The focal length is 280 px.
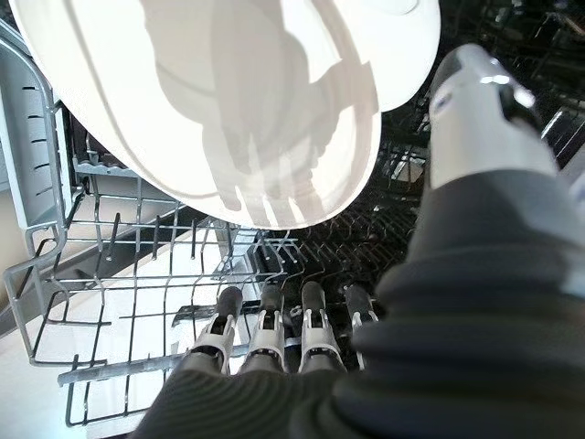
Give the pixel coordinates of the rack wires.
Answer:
(101,274)

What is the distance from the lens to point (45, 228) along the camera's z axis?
9.95 inches
